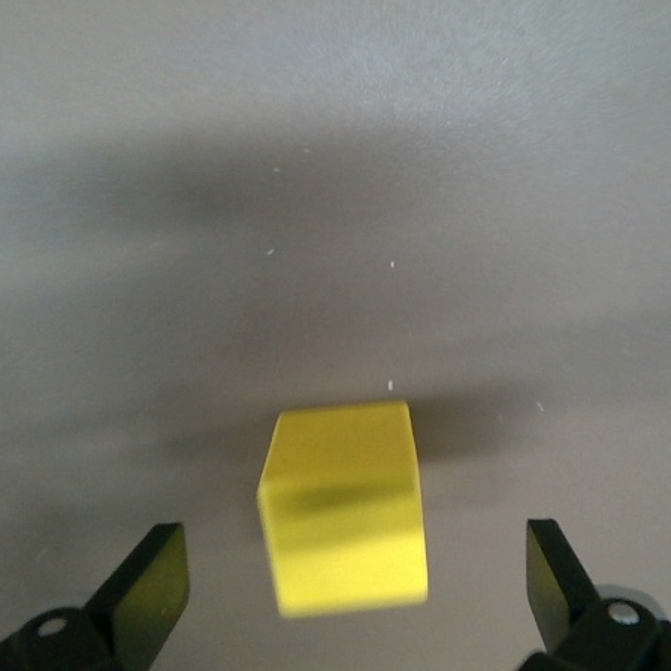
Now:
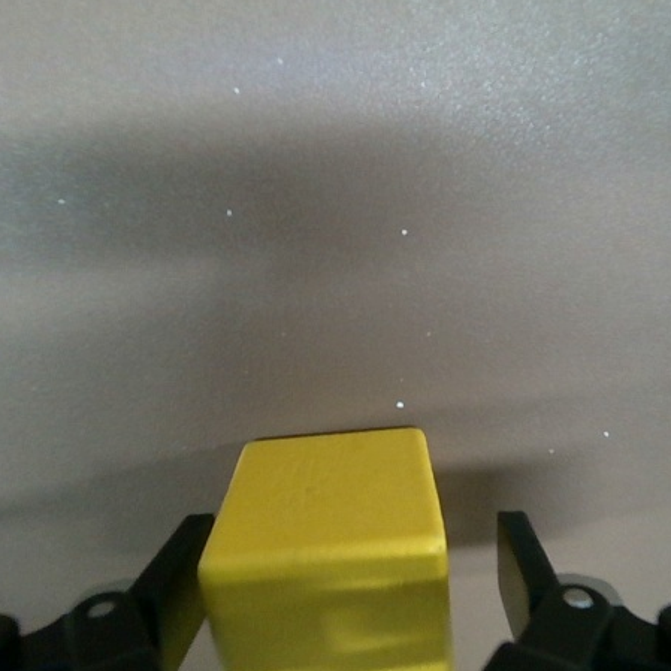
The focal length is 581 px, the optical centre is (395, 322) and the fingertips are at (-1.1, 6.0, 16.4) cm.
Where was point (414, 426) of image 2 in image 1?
[400, 398]
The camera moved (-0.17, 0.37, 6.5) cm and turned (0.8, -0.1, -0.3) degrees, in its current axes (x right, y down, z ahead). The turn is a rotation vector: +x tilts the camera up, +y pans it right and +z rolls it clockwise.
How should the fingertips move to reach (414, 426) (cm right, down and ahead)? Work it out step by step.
Match in image 1: (400, 398)
Lens distortion: small
Corrected for the turn = (400, 398) rotated by (-0.8, 0.1, 0.3) degrees = (401, 406)
Shift in y = 406 - 426 = -20 px
Pixels from centre = 406 - 322 = 84 px
Depth = (focal length × move down - pixels from centre × move ahead) / shift = (581 × 0.37 - 84 × 6.5) / (-20) = (214.97 - 546) / (-20) = -331.03 / (-20) = 16.6 cm
Right of the camera = (x - centre x) × depth / focal length = (414 - 395) × 16.6 / 581 = 0.5 cm
Down from the camera = (y - centre y) × depth / focal length = (426 - 322) × 16.6 / 581 = 3.0 cm
Offset = (right, down, depth) - fingertips = (0.5, 3.0, 16.6) - (-1.1, 6.0, 16.4) = (1.6, -3.0, 0.2) cm
Between the fingers? no
